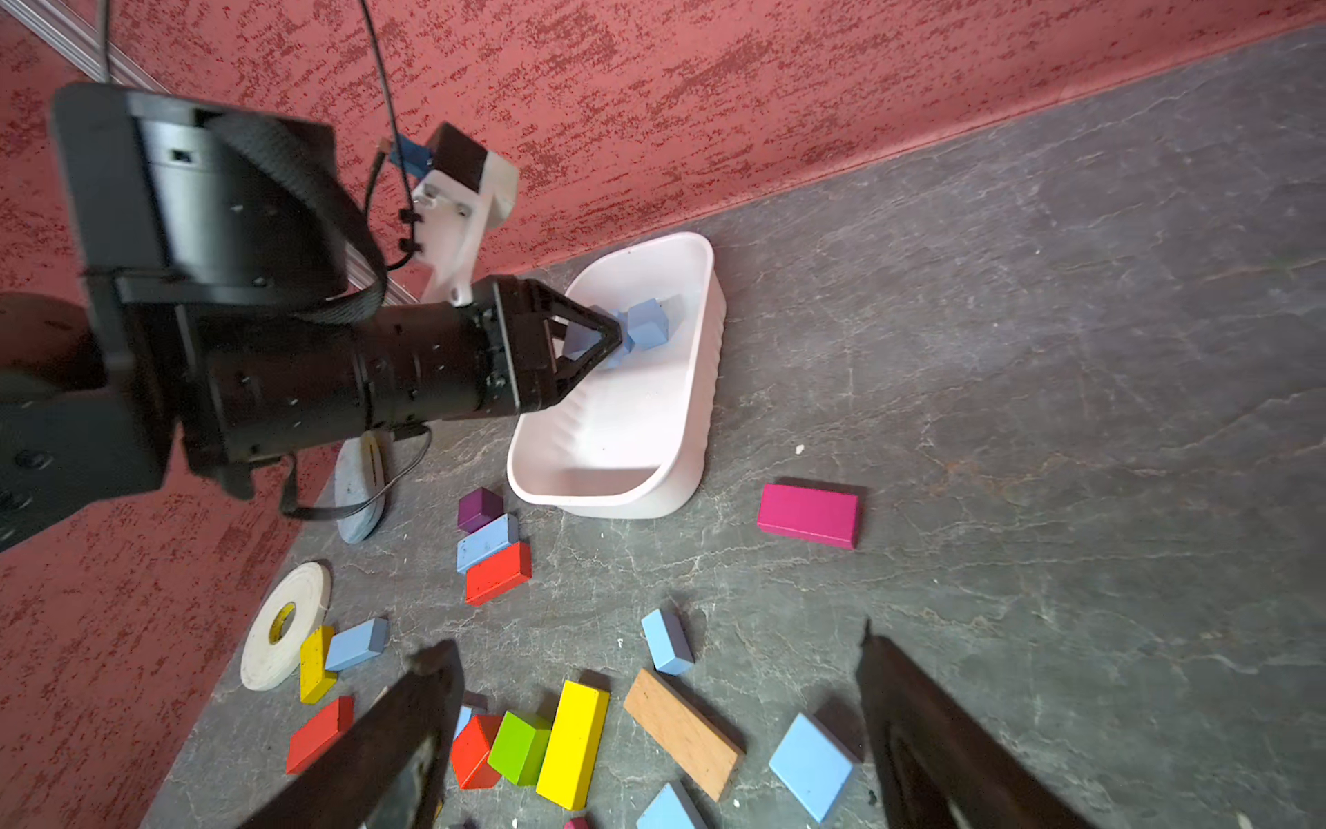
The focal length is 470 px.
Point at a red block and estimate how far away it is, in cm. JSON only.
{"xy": [504, 571], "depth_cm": 39.7}
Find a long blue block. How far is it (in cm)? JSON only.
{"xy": [356, 643], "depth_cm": 44.2}
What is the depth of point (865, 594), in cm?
27.4
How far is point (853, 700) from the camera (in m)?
0.253
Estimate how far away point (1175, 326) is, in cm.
26.4
